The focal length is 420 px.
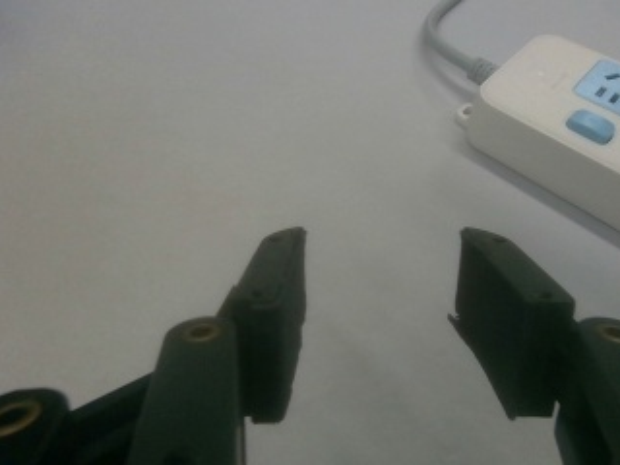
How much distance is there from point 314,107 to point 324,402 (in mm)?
149

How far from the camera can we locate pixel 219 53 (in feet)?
0.834

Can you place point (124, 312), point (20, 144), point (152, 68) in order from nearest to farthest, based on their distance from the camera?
1. point (124, 312)
2. point (20, 144)
3. point (152, 68)

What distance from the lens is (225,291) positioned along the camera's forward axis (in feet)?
0.555

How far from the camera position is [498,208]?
18.3 cm

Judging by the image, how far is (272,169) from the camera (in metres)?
0.203

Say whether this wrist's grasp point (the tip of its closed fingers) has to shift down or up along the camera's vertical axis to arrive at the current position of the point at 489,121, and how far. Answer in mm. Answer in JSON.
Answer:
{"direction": "up", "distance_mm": 59}

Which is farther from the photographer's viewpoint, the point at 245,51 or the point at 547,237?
the point at 245,51

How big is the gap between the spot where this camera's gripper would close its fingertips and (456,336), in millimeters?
64

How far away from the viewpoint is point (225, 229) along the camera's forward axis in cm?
18.6

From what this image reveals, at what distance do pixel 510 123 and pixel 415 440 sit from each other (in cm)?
13.4

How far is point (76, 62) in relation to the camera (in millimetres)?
256

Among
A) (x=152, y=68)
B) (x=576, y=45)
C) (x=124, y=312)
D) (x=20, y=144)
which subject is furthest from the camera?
(x=152, y=68)

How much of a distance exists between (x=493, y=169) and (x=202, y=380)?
0.176 meters

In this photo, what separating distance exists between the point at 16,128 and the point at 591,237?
0.929 ft

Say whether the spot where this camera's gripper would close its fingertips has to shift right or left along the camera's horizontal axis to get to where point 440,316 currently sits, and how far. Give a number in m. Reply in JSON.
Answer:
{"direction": "right", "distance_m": 0.032}

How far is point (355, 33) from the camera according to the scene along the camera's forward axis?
259 mm

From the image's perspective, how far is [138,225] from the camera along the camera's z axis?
190 mm

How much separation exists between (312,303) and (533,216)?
0.105m

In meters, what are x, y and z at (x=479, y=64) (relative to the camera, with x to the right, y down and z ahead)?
(0.086, -0.085, 0.207)

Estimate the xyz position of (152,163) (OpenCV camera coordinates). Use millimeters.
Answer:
(-76, -33, 209)

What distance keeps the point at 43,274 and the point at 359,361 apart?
13.2 cm

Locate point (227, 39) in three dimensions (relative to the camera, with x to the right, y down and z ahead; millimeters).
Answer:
(-50, -118, 262)

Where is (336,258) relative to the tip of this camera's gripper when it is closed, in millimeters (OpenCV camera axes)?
(-7, 2, 63)

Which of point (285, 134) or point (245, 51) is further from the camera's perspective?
point (245, 51)

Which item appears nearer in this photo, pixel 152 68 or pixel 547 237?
pixel 547 237

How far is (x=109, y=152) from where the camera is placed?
0.705ft
